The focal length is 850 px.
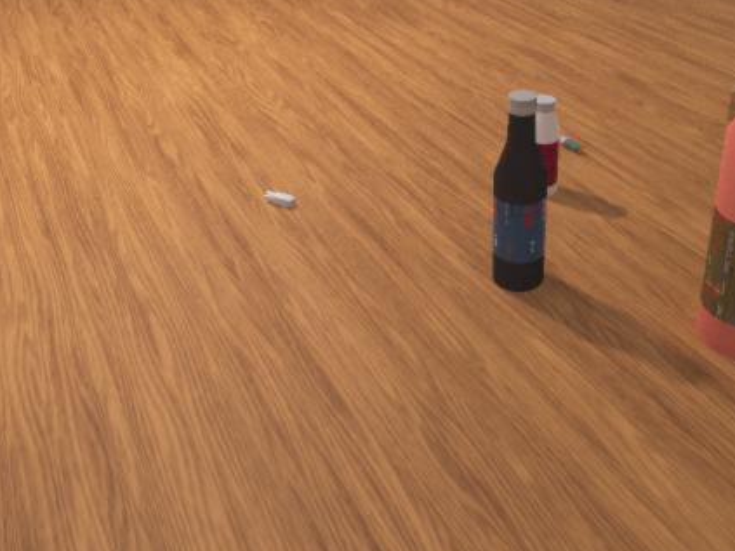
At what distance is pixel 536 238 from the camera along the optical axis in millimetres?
933

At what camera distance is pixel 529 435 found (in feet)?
2.582

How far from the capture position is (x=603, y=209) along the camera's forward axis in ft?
3.629

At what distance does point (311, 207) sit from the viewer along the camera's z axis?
116.3 cm

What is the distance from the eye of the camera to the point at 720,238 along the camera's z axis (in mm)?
797

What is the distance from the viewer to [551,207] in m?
1.119

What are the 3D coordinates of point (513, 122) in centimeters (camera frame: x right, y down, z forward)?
(15.2, -16.0, 87.0)

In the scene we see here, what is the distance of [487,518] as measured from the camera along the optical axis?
0.716 meters

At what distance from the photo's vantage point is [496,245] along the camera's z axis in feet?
3.137

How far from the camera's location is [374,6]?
1.912 m
